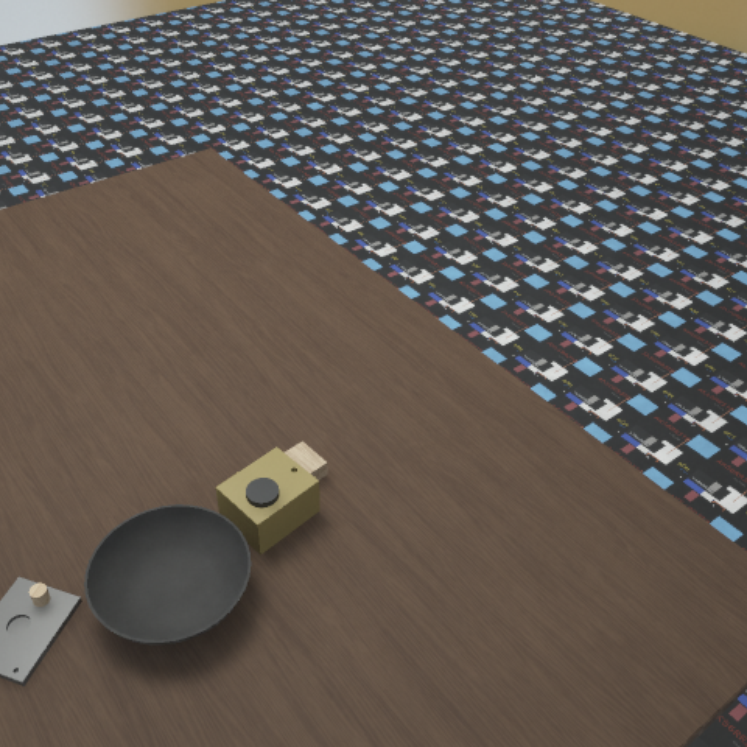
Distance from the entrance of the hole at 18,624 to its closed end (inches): 0.2
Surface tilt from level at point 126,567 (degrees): 33
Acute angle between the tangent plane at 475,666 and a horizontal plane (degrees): 0
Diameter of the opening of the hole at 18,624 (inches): 1.0
